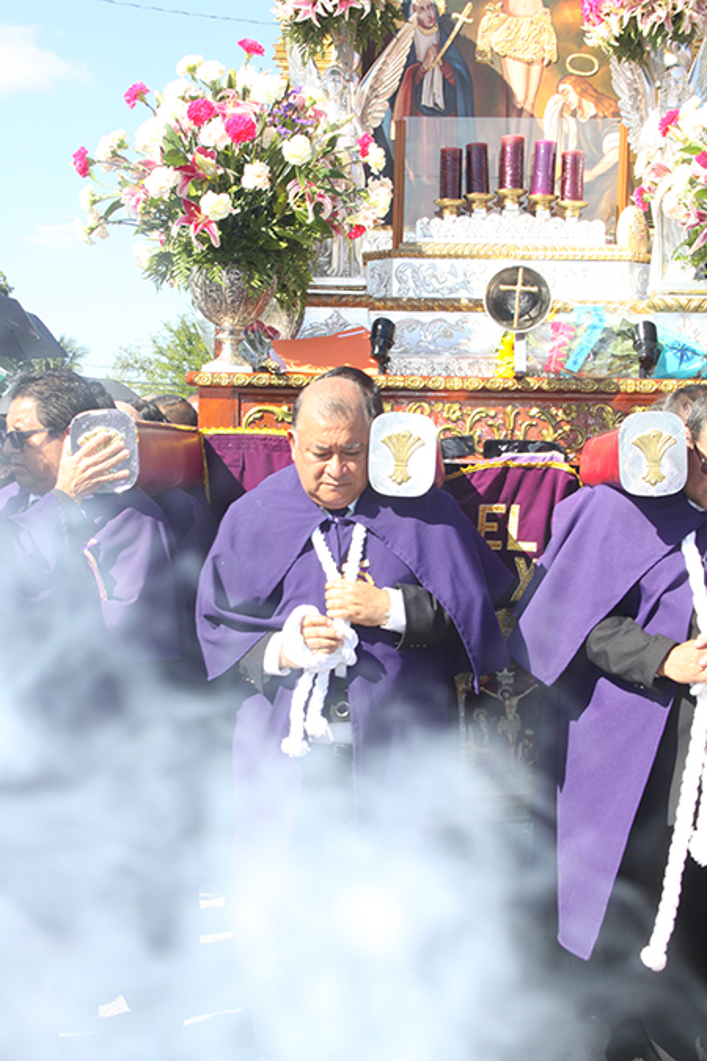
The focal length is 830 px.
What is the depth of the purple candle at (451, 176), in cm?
609.0
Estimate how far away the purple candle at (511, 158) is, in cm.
607.4
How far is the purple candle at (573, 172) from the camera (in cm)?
610.9
